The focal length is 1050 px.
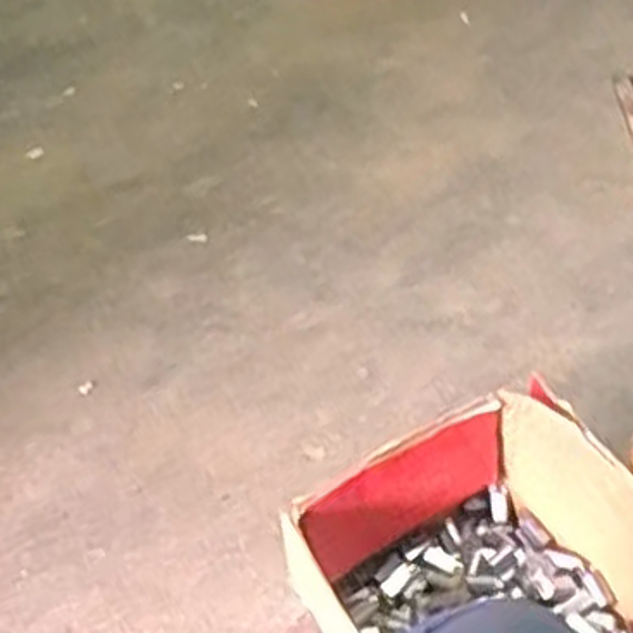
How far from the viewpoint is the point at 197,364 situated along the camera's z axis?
1.378m

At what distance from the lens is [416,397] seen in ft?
4.306

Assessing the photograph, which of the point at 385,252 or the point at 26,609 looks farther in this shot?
the point at 385,252

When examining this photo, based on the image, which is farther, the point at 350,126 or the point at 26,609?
the point at 350,126

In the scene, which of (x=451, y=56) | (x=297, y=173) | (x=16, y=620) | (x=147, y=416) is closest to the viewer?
(x=16, y=620)

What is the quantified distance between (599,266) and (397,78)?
558 mm

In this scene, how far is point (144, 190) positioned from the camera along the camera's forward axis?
1.633m

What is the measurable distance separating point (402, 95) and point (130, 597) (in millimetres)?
976

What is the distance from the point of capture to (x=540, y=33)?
1.910 metres

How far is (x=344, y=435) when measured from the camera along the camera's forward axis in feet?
4.182

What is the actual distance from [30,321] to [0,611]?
1.460 feet

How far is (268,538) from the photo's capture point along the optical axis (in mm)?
1168

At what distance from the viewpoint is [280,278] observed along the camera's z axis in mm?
1469

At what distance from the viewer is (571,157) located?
158.5cm

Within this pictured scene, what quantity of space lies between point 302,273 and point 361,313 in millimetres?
118

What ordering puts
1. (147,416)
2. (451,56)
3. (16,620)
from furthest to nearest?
(451,56), (147,416), (16,620)

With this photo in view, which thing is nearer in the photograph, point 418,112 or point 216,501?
point 216,501

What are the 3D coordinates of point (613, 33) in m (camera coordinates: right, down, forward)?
(0.522, -0.498, 1.815)

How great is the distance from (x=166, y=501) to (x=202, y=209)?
0.524 metres

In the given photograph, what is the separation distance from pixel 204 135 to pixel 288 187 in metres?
0.179

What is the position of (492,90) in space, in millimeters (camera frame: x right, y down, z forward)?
(295, -379, 1740)

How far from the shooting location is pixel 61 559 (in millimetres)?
1192

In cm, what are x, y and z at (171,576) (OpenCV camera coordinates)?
(-15.8, 28.5, 116.0)
